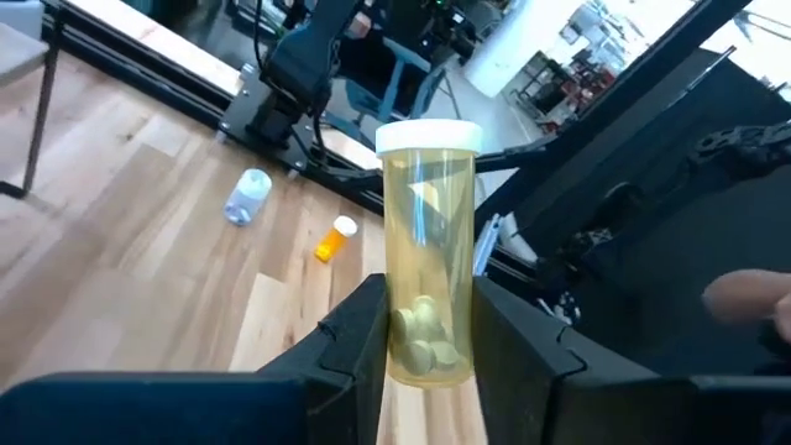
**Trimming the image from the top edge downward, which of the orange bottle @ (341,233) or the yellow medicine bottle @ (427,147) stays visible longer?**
the orange bottle

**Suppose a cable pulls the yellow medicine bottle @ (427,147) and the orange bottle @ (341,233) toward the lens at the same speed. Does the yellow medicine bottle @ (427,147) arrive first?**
yes

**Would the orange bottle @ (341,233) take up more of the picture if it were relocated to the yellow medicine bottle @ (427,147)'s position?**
yes

